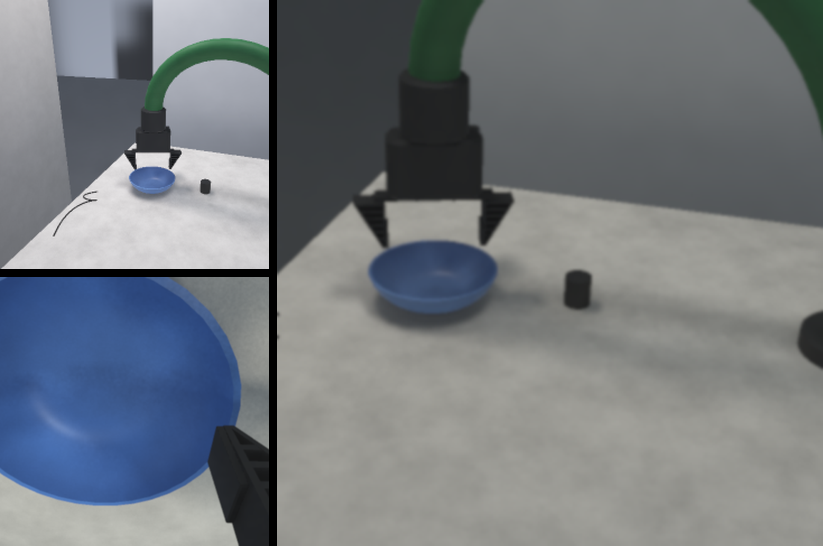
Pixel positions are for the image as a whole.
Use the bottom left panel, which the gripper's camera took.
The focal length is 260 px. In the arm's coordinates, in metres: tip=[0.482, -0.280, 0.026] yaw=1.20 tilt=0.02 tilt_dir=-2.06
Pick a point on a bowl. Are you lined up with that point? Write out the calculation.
Bowl: at (88, 384)
Going straight down, the gripper lands at: (103, 373)
Error right in the image ≈ -0.008 m
Error up in the image ≈ -0.006 m
Image right, in the arm's axes = (cos(yaw), sin(yaw)) = (cos(1.20), sin(1.20)) = (0.362, 0.932)
Image up, in the arm's axes = (-sin(yaw), cos(yaw)) = (-0.932, 0.362)
Move = error right · image right + error up · image up = -0.008 · (0.362, 0.932) + (-0.006) · (-0.932, 0.362) = (0.003, -0.010) m
New position = tip + move = (0.482, -0.280) + (0.003, -0.010) = (0.485, -0.290) m
Length of the move = √(0.003² + (-0.010)²) = 0.010 m
Lined up (within 0.02 m)? 0.010 < 0.02, so yes
